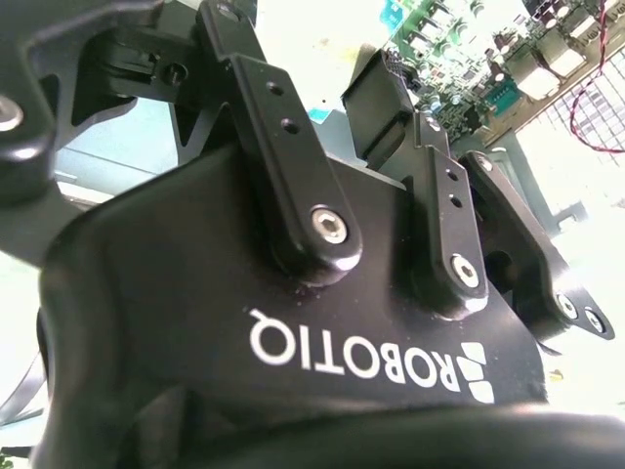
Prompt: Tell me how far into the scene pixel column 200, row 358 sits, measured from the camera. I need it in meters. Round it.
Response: 0.06 meters

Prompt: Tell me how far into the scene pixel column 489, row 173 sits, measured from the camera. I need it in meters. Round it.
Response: 0.13 meters

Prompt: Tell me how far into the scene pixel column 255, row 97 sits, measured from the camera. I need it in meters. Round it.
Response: 0.09 meters

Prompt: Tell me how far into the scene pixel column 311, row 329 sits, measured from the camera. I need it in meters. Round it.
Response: 0.07 meters

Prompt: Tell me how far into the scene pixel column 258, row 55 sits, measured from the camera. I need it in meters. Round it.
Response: 0.11 meters

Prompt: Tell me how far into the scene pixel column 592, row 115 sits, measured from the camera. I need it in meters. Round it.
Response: 0.24 meters

